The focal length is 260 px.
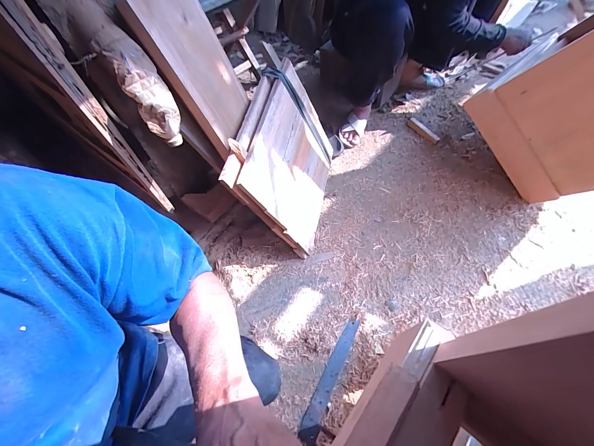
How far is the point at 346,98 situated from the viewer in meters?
1.16

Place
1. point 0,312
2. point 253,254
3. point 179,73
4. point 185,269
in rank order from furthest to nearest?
point 253,254
point 179,73
point 185,269
point 0,312

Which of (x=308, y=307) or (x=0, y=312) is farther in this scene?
(x=308, y=307)

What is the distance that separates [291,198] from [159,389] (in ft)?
1.70

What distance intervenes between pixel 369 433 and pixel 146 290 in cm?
25.0

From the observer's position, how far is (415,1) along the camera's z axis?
87.8 centimetres

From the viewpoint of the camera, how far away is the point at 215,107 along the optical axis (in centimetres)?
60.2

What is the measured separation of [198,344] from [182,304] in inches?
2.53

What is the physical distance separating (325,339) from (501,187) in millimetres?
840

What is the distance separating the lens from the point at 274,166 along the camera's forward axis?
26.27 inches

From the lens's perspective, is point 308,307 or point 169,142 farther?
point 308,307

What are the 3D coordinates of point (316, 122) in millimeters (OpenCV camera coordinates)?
(71, -361, 939)

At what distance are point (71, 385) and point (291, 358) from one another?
54.0 cm

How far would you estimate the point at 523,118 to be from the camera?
2.619ft

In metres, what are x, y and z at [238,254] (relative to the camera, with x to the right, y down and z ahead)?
(-0.188, 0.100, 0.841)

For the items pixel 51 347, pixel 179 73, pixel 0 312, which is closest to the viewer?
pixel 0 312

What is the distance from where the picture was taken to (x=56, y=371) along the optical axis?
0.746 ft

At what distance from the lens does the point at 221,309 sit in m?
0.32

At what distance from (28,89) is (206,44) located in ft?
1.81

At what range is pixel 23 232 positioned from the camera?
0.19 meters

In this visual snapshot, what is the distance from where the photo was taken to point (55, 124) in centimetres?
82.7

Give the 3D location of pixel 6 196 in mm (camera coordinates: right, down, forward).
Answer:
(-200, -18, 181)

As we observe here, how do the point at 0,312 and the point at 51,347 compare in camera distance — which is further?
the point at 51,347
